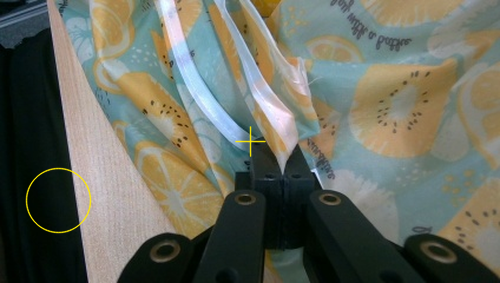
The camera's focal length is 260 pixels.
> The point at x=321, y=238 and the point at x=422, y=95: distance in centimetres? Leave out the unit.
7.4
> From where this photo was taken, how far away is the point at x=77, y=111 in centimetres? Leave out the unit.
13.2
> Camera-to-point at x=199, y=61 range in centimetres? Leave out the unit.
10.1
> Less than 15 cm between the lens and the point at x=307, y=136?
yep
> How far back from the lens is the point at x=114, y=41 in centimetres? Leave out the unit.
11.3
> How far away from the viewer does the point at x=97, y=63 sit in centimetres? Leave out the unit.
11.1
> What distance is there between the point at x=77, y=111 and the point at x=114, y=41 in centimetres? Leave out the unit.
4.5
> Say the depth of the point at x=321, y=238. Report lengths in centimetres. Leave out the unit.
6.0
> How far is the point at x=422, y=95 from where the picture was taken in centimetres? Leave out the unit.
9.7
